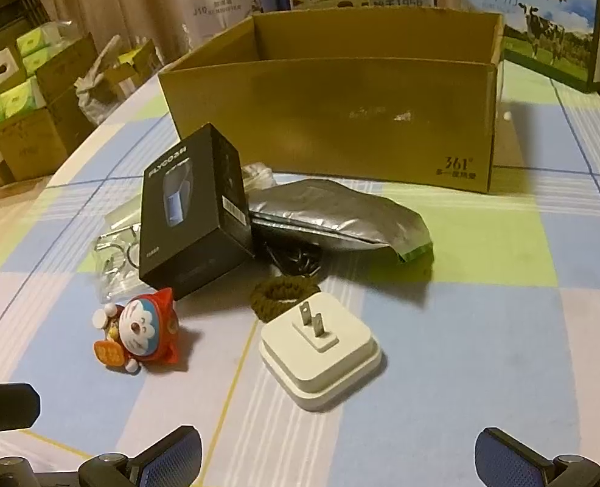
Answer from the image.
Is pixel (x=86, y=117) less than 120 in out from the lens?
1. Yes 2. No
1.
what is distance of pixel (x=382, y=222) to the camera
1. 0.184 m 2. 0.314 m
2.
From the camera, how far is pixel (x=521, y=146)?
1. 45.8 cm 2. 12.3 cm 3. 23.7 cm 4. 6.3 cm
1.
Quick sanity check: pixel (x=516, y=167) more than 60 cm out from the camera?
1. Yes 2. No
2.
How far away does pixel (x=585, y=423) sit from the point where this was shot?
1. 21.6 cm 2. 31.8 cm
1.
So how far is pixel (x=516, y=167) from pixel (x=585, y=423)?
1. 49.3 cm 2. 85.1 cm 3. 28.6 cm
3.
